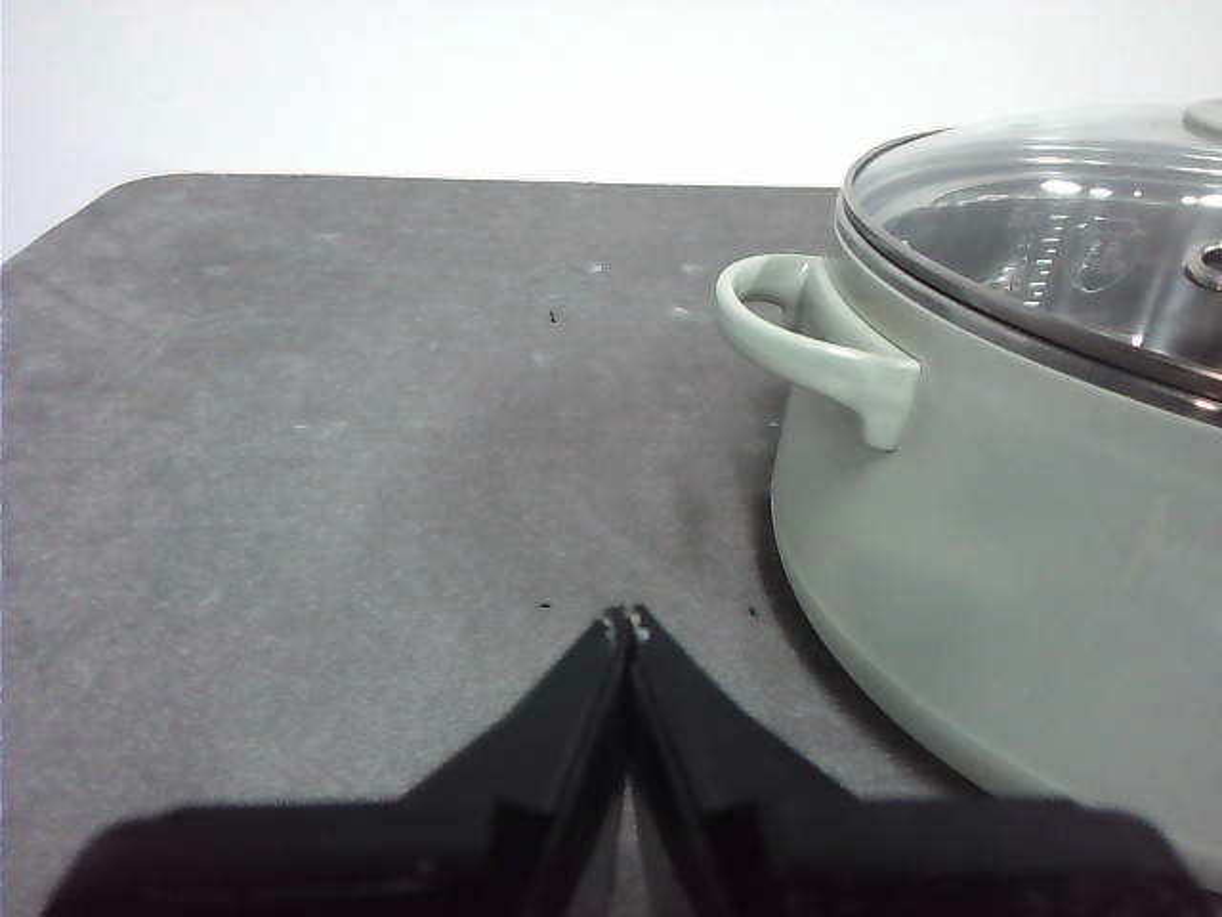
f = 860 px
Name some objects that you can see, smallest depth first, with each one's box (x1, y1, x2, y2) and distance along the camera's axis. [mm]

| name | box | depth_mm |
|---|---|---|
| light green cooking pot | [714, 101, 1222, 888] | 196 |
| glass pot lid | [842, 99, 1222, 399] | 321 |

